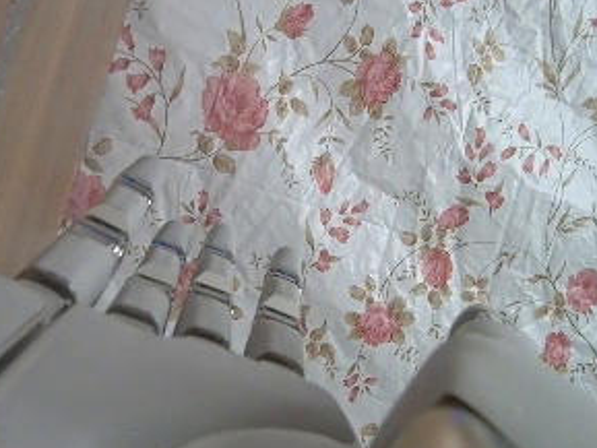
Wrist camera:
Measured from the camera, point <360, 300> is 59.7 cm away.
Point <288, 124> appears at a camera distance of 55.0 cm.
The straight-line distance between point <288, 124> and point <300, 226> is 11.3 cm.
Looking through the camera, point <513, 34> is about 62.0 cm away.
